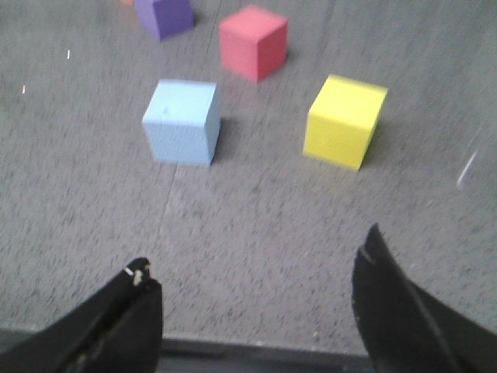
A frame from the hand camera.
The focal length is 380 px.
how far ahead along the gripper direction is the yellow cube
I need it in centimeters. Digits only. 25
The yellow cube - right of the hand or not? yes
